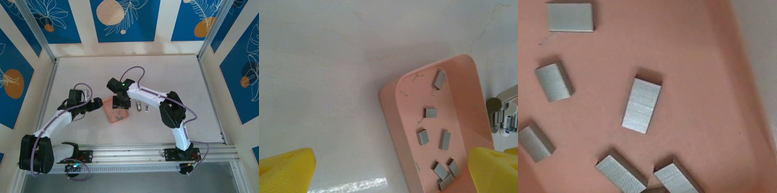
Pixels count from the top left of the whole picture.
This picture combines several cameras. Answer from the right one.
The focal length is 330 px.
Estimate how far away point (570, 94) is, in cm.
15.6
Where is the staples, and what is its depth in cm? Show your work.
Location: (641, 105)
Edge pixels: (627, 102), (654, 110)
Size in pixels = √((654 − 627)² + (110 − 102)²) = 28 px
Actual size ≈ 1.3 cm
Distance = focal length × actual size ÷ size in pixels = 330 × 1.3 ÷ 28 = 15.3 cm
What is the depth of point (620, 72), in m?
0.15
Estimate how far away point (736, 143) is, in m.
0.15
